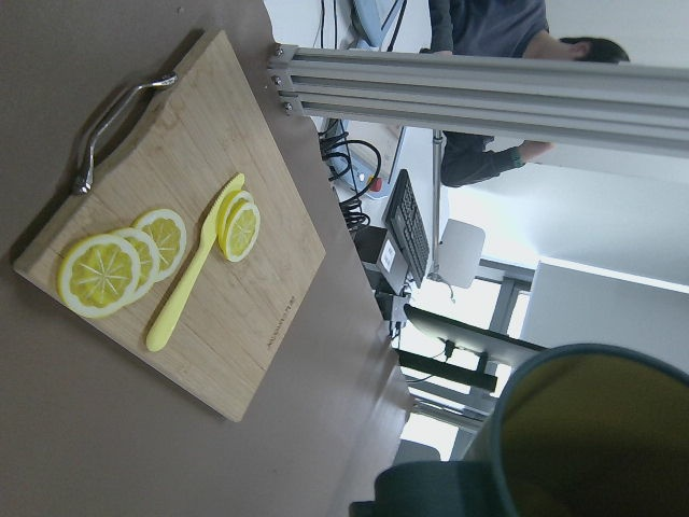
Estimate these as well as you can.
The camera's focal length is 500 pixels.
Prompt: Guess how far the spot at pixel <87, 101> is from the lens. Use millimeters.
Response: Maybe 324 millimeters.

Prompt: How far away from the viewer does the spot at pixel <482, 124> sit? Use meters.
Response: The camera is 0.431 meters from the spot at pixel <482, 124>.

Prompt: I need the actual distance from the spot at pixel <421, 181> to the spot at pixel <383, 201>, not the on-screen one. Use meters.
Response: roughly 0.293 meters

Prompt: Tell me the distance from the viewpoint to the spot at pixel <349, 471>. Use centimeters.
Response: I'd say 104.4 centimeters.

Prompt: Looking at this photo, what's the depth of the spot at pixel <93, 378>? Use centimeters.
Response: About 37.5 centimeters.

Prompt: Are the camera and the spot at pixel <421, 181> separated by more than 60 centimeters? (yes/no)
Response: Yes.

